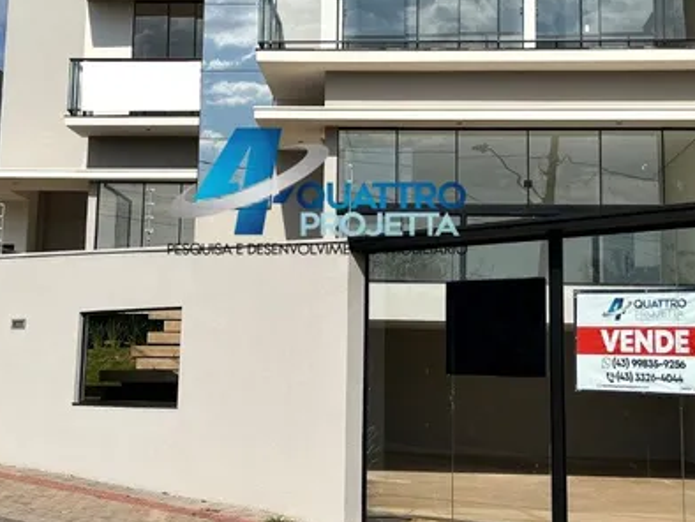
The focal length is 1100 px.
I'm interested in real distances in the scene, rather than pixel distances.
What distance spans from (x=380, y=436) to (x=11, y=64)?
15.9 metres

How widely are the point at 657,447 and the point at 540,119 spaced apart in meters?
9.73

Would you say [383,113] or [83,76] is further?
[83,76]

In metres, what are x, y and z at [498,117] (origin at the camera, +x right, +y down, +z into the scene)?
(2.48, -2.37, 18.07)

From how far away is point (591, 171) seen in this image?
18.1 m

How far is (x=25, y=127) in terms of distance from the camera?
2339 centimetres

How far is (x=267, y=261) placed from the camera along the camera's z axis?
12279 mm

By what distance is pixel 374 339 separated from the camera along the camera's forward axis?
1128 cm

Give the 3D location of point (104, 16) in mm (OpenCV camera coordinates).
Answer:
(-5176, -5210, 23066)

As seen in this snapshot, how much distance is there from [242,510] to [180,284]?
109 inches

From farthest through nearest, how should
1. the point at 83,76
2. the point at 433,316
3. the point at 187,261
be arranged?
the point at 83,76 > the point at 187,261 > the point at 433,316

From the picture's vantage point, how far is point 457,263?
34.0 ft

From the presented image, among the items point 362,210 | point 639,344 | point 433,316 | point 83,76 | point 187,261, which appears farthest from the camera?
point 83,76

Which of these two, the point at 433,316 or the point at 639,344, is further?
the point at 433,316

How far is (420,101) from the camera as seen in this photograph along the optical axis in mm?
18469

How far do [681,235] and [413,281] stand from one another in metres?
2.86

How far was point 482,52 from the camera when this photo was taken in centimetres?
1801

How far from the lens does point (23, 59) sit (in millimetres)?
23705

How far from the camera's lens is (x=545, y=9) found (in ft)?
60.1

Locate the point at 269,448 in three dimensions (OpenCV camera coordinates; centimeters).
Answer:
(-87, 205, 1220)

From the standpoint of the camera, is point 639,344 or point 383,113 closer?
point 639,344

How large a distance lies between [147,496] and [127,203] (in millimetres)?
10485

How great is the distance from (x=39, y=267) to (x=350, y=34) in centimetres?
678
